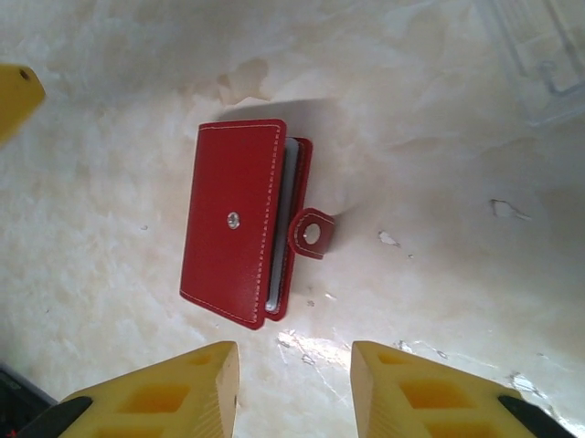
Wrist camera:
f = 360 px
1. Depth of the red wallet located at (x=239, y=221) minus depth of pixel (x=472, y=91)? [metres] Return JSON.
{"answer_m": 0.027}
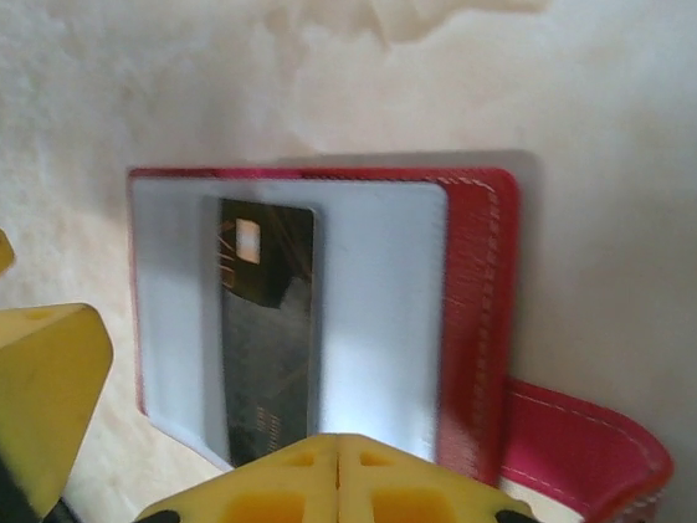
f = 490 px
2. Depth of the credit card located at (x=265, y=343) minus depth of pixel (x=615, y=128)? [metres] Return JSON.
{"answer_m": 0.055}
